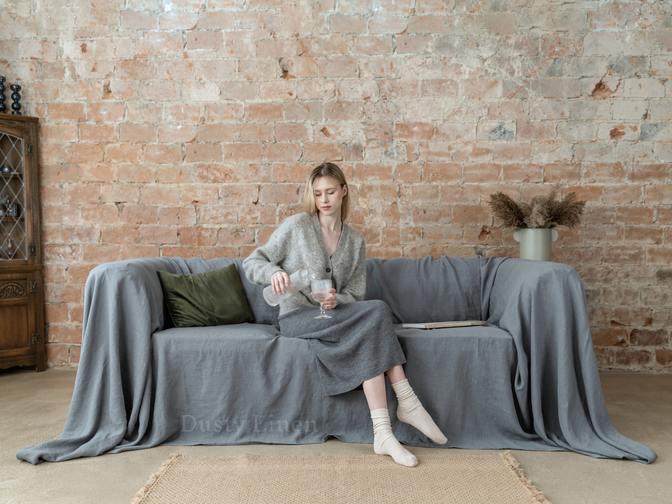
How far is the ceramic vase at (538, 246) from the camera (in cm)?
290.2
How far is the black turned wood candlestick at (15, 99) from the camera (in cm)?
337.5
